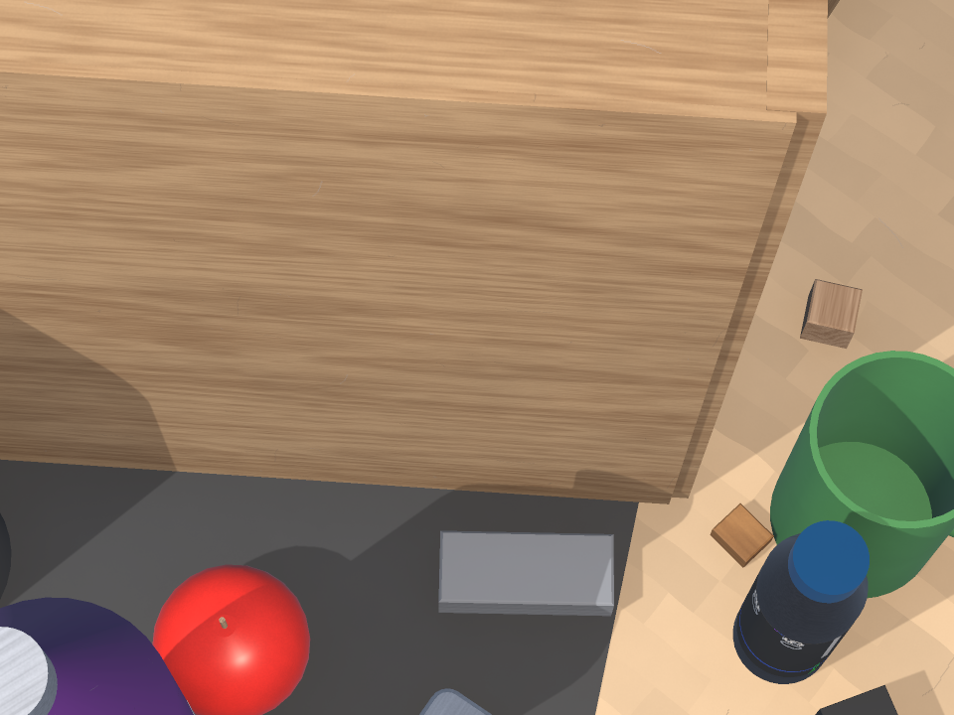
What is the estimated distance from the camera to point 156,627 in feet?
2.949

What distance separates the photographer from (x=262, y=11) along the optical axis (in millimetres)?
621

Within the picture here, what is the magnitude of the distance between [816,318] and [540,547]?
0.170 m

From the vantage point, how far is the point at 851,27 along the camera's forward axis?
3.467 feet

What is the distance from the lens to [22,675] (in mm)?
621

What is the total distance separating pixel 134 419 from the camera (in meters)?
0.903

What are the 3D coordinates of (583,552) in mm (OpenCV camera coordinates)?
(47, 87, 936)

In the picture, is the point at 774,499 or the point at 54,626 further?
the point at 774,499

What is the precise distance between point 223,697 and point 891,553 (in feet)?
0.939

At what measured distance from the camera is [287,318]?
78.1cm

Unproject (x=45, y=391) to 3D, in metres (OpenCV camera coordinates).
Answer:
(-0.180, 0.014, 0.877)

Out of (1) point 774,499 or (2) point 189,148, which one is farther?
(1) point 774,499

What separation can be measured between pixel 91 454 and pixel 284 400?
131 mm

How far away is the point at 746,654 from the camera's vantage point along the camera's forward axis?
3.038 ft

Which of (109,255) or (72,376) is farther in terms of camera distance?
(72,376)

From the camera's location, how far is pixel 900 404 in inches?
36.23

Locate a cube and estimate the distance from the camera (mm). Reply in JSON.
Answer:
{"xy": [831, 314], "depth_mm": 977}

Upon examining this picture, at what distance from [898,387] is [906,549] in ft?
0.237
